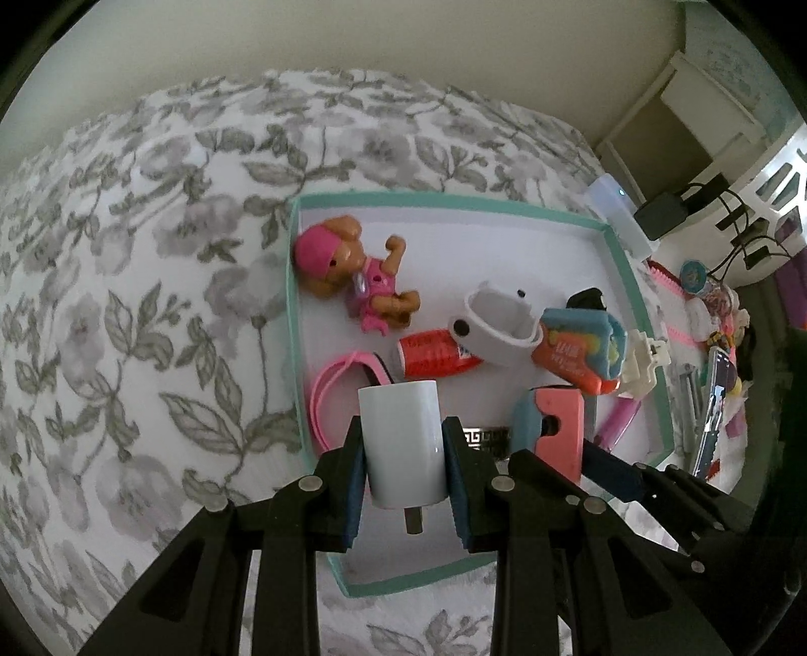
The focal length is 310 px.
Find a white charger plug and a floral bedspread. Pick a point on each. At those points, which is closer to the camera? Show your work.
White charger plug: pixel (402, 444), depth ≈ 9.7 cm
Floral bedspread: pixel (151, 303), depth ≈ 16.0 cm
Compare the depths: 9.7 < 16.0
Closer to the camera: white charger plug
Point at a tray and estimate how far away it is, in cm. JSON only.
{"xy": [454, 202], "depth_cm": 20.5}
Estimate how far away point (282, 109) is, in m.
0.234
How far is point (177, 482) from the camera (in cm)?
13.6
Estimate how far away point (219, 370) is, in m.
0.162
